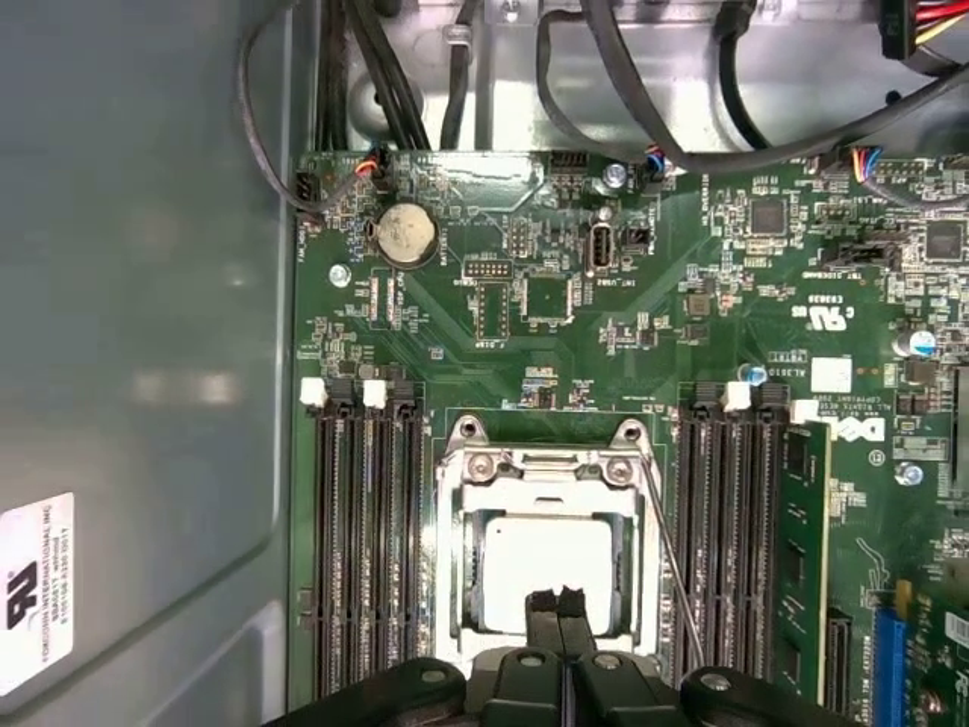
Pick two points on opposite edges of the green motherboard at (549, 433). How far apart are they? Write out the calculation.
True size ~ 22.5 cm
Opposite edges: (294, 425), (957, 446)
Apparent size = sqrt((957 - 294)**2 + (446 - 425)**2) = 663 px
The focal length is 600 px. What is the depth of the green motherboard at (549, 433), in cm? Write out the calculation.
Distance from the camera = focal length * true size / apparent size = 600 * 22.5 / 663 = 20.4 cm
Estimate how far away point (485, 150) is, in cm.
20.6
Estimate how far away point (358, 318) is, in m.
0.209
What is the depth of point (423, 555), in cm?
20.7
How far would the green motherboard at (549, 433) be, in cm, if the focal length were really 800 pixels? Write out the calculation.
Distance from the camera = focal length * true size / apparent size = 800 * 22.5 / 663 = 27.1 cm
